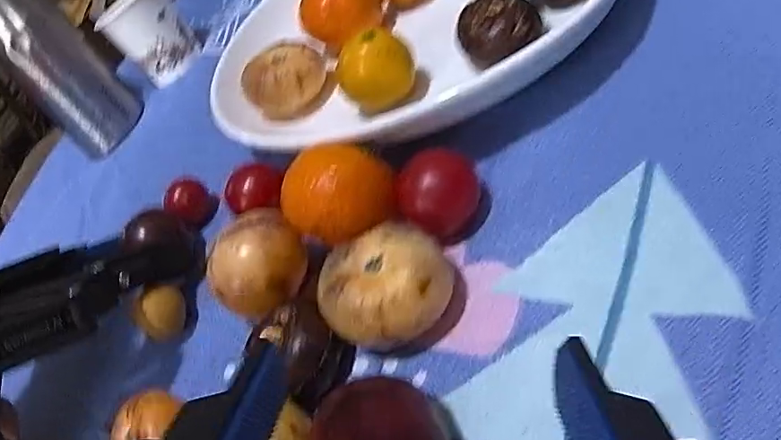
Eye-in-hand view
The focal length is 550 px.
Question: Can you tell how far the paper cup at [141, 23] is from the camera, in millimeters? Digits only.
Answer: 398

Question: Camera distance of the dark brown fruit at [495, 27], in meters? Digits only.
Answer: 0.229

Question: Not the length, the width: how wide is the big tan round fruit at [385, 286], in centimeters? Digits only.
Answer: 4.3

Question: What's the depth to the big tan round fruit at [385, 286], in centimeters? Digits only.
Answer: 17.2

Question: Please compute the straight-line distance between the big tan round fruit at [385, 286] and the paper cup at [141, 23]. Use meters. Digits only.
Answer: 0.363

